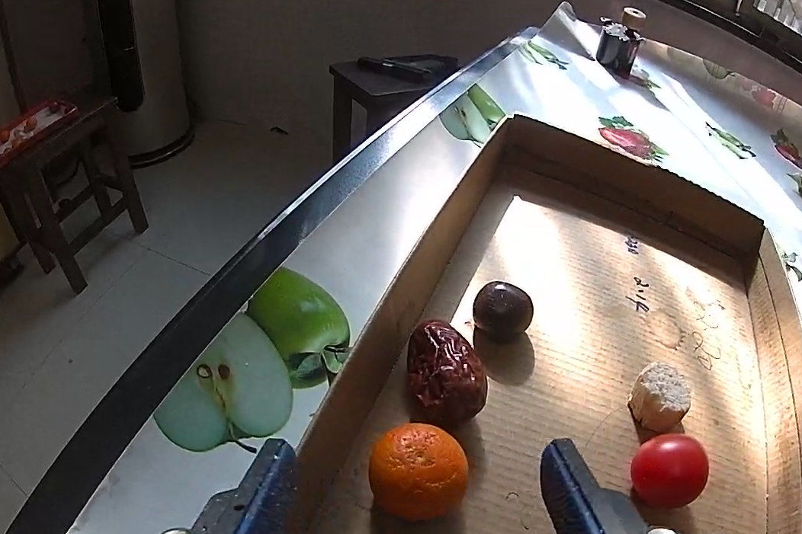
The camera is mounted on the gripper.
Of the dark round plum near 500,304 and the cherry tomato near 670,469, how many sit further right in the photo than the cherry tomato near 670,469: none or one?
none
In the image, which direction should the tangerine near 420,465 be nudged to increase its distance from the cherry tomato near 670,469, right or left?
left
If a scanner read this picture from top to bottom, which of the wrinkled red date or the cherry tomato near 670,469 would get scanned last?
the cherry tomato
